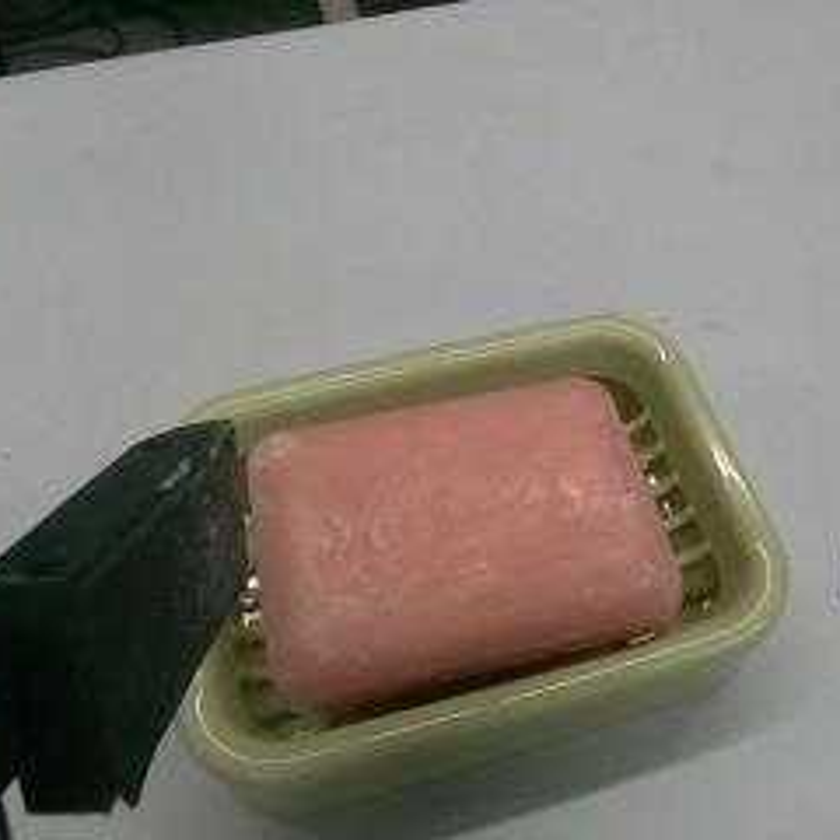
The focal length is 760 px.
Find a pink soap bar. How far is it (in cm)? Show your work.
Location: (456, 533)
Opposite edges: (265, 579), (653, 501)
Span in pixels = sqrt((653 - 265)^2 + (579 - 501)^2) = 396 px
Physical span ≈ 7.3 cm
Depth = focal length * physical span / span in pixels = 760 * 7.3 / 396 = 14.0 cm
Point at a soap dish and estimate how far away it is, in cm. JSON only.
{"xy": [729, 603], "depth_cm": 15.1}
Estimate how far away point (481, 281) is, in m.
0.23
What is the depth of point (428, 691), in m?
0.14
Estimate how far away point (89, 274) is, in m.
0.23
